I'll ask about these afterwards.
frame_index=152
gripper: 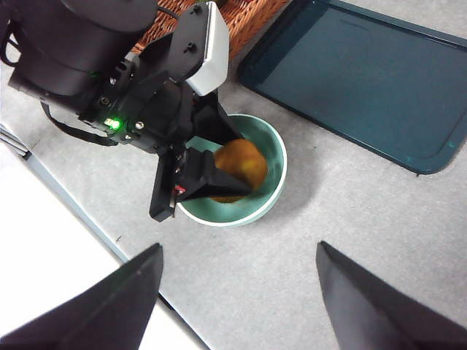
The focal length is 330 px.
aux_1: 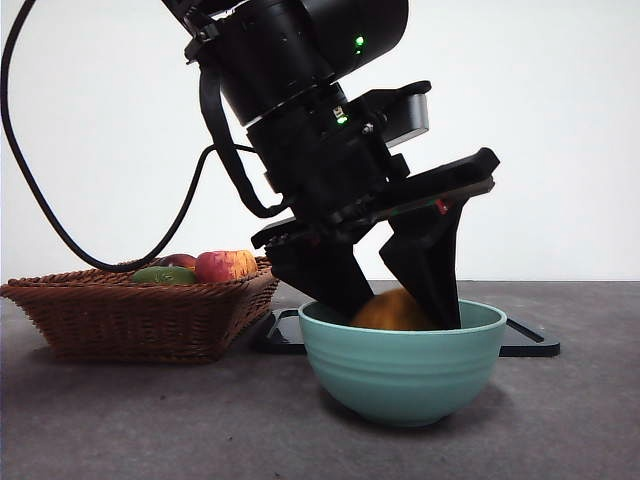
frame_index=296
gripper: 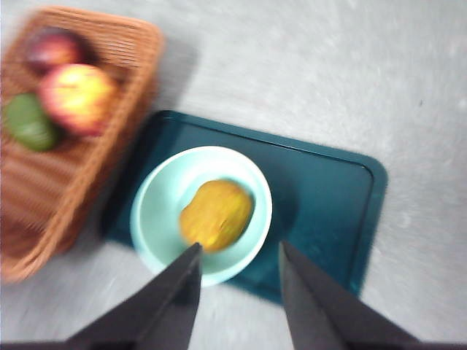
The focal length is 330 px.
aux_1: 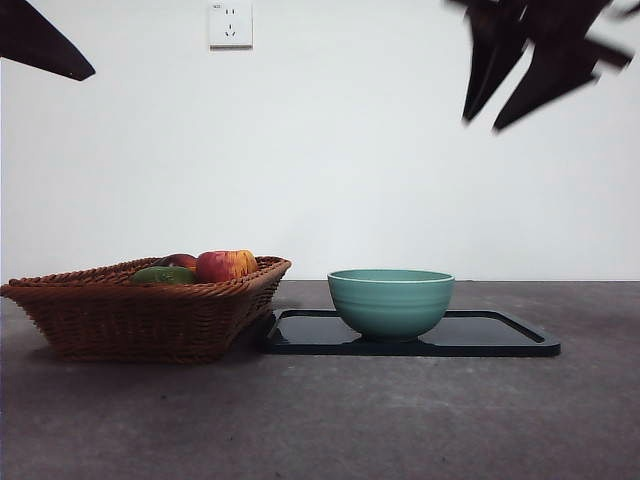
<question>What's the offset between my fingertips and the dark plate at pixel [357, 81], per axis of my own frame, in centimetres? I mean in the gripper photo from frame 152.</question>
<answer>right: 13.5 cm; up: 3.4 cm; forward: 28.7 cm</answer>
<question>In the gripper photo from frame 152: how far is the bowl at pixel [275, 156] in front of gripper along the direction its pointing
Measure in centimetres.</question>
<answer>22.3 cm</answer>
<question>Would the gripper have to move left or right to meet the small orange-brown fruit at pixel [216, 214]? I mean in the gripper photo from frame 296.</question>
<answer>left</answer>
